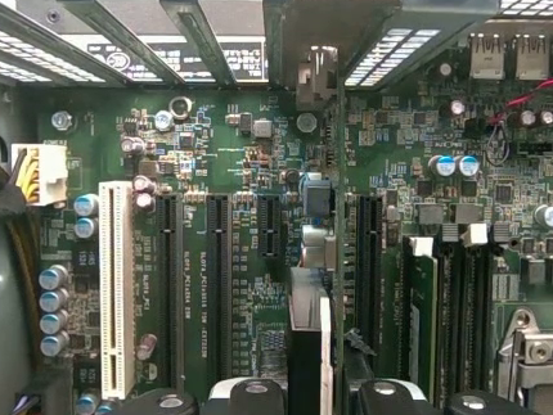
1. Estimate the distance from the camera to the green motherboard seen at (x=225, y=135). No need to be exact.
The camera is separated from the green motherboard seen at (x=225, y=135) by 208 millimetres.
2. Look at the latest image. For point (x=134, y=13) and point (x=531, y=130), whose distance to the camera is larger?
For point (x=134, y=13) versus point (x=531, y=130), the deeper object is point (x=531, y=130).
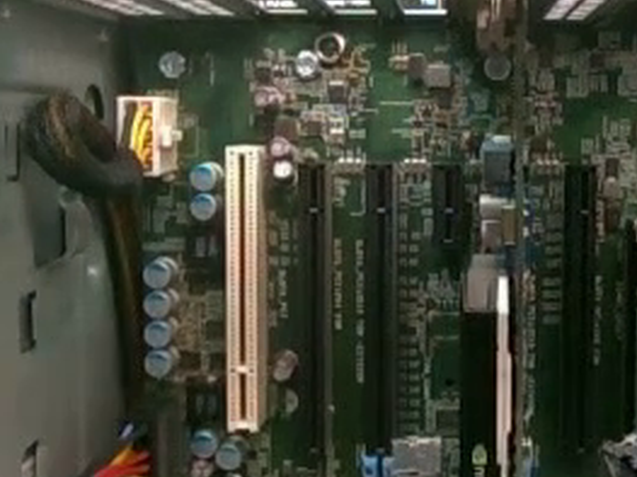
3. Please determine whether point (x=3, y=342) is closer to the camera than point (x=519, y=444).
Yes.
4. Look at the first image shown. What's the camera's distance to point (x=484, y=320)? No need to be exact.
Looking through the camera, point (x=484, y=320) is about 211 millimetres away.
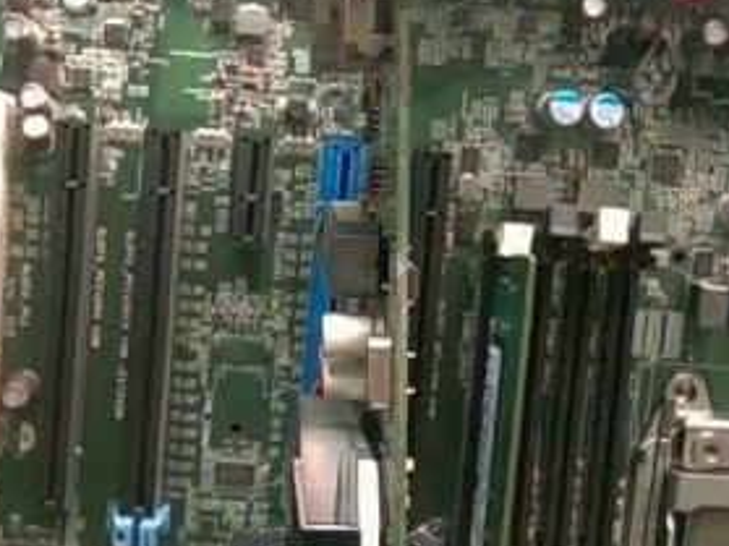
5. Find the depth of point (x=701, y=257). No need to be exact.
From the lens, point (x=701, y=257) is about 253 millimetres away.
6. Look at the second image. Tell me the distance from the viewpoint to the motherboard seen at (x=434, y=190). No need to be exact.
The estimated depth of the motherboard seen at (x=434, y=190) from the camera is 292 millimetres.
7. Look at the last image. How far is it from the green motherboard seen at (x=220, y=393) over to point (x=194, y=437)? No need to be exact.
Measured in 3D, the distance from the green motherboard seen at (x=220, y=393) to point (x=194, y=437) is 12 millimetres.
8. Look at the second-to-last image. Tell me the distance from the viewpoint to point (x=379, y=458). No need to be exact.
The depth of point (x=379, y=458) is 297 millimetres.
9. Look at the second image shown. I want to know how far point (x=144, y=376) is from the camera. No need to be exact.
The range from the camera to point (x=144, y=376) is 311 millimetres.
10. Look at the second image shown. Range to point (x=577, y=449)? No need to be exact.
The z-distance from the camera to point (x=577, y=449) is 293 millimetres.
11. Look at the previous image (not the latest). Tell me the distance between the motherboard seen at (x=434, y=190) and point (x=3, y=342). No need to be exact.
Point (x=3, y=342) lies at a distance from the motherboard seen at (x=434, y=190) of about 126 millimetres.
